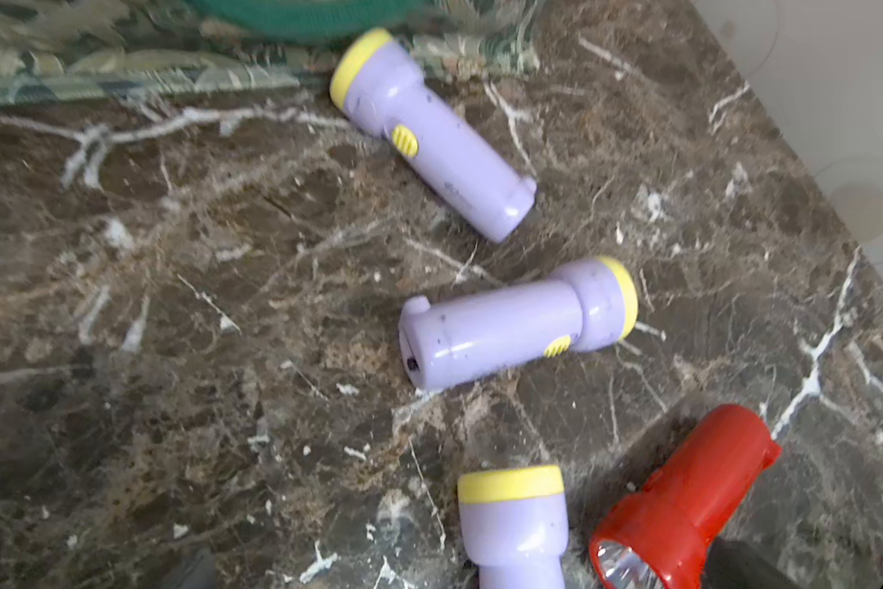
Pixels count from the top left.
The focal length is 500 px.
In a swap of the lilac flashlight at [384, 96] and the red flashlight at [662, 525], is the lilac flashlight at [384, 96]'s trip across the image toward the left or right?
Options: right | left
right
To get the red flashlight at [662, 525] sliding toward the lilac flashlight at [384, 96], which side of it do I hit, left or right, camera view?
Options: right | left
right
In image coordinates where y increases downward, which object has the smaller y value: the red flashlight at [662, 525] or the lilac flashlight at [384, 96]?
Options: the red flashlight | the lilac flashlight
the lilac flashlight
If detections are sorted by top-left-origin y in descending order, which comes first, the lilac torch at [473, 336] or the red flashlight at [662, 525]?
Options: the lilac torch | the red flashlight
the red flashlight
